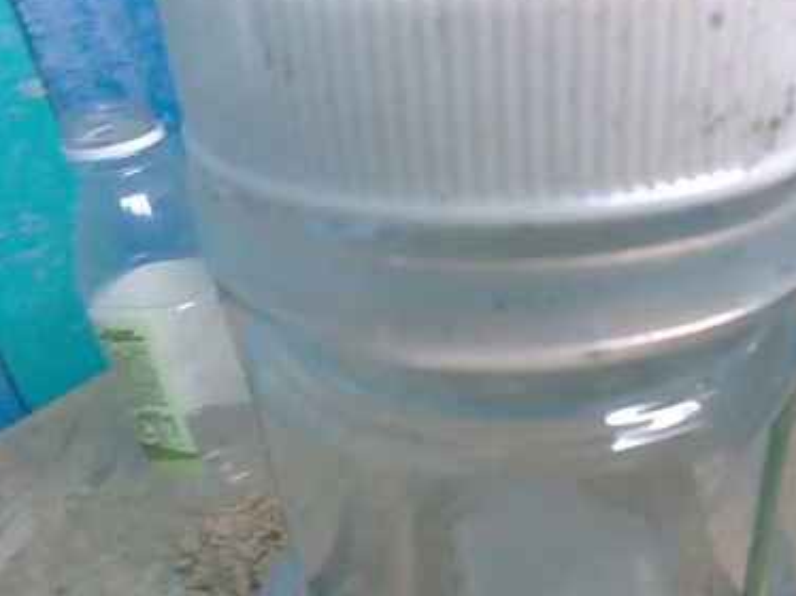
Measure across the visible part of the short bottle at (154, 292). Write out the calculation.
True size: about 20.2 cm
Edges: (88, 110), (233, 507)
Apparent size = sqrt((233 - 88)^2 + (507 - 110)^2) = 423 px
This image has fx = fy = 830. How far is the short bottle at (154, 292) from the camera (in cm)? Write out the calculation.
Depth = focal length * true size / apparent size = 830 * 20.2 / 423 = 39.6 cm
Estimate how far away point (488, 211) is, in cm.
4.3
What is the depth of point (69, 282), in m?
0.55
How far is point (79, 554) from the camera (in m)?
0.41
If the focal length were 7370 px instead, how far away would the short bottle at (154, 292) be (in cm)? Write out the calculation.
Depth = focal length * true size / apparent size = 7370 * 20.2 / 423 = 351.9 cm
